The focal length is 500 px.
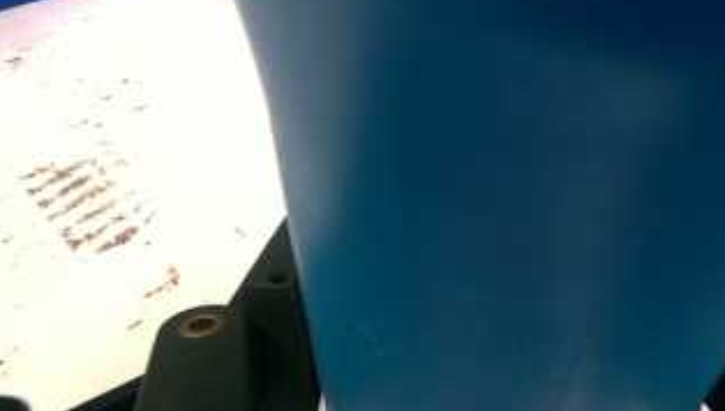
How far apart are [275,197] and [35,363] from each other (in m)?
0.10

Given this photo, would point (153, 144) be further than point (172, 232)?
Yes

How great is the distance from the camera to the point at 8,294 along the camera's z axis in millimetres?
196

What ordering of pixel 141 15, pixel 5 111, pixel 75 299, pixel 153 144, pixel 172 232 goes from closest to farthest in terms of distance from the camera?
pixel 75 299 < pixel 172 232 < pixel 153 144 < pixel 5 111 < pixel 141 15

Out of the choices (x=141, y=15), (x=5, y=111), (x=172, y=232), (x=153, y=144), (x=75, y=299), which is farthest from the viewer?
(x=141, y=15)

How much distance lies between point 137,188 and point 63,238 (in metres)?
0.04

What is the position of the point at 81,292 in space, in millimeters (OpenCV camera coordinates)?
(-103, 32, 195)

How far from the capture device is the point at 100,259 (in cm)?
20.5

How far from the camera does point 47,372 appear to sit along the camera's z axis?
173 millimetres

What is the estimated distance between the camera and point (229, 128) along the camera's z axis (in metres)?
0.26

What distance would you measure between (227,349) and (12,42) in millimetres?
353

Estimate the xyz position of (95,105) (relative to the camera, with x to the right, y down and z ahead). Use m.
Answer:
(-0.142, -0.054, 0.283)

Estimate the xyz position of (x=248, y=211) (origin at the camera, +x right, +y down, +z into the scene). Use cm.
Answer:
(-4.8, 0.3, 22.1)

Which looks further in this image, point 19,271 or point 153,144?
point 153,144

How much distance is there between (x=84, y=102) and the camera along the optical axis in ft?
0.93

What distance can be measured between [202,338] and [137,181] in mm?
184

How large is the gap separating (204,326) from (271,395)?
17 millimetres

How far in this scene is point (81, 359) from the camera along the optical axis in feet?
0.58

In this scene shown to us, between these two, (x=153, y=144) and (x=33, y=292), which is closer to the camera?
(x=33, y=292)

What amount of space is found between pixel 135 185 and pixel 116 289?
5.8 cm

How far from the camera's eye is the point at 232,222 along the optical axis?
0.713 feet

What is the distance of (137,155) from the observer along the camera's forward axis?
0.823ft

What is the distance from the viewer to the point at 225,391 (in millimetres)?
63
